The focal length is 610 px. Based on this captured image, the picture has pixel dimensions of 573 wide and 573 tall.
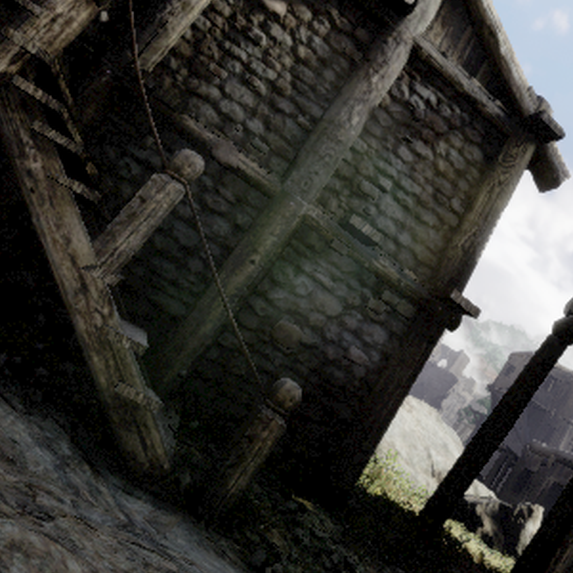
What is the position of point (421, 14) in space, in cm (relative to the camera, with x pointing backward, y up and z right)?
(-801, 379, 187)

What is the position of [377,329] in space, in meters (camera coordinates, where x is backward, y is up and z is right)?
(-8.04, -0.54, 1.24)

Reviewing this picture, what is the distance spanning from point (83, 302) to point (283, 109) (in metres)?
3.79

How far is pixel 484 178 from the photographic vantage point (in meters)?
8.36

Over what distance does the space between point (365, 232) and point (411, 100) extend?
2.11m

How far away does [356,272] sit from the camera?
314 inches

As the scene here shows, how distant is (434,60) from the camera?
8.10m

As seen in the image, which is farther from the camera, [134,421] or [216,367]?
[216,367]

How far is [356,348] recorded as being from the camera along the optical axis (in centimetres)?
791

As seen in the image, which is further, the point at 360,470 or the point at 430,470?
the point at 430,470

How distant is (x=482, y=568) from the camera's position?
10.6 m

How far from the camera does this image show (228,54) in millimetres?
7625

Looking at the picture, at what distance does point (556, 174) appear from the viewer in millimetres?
8533

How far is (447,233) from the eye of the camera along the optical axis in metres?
8.29

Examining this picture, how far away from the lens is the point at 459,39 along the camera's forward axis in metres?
8.32

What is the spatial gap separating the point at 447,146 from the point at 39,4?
5.24 m

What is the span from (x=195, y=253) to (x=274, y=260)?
0.91 meters

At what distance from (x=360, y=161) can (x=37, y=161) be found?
4067 mm

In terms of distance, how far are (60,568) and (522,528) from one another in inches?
550

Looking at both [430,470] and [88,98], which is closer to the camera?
[88,98]

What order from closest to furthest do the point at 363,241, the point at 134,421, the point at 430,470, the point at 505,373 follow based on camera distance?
the point at 134,421 → the point at 363,241 → the point at 430,470 → the point at 505,373

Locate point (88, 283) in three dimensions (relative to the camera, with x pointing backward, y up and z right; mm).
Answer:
(-5221, 54, -1476)

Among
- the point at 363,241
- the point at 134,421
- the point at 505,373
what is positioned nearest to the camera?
the point at 134,421
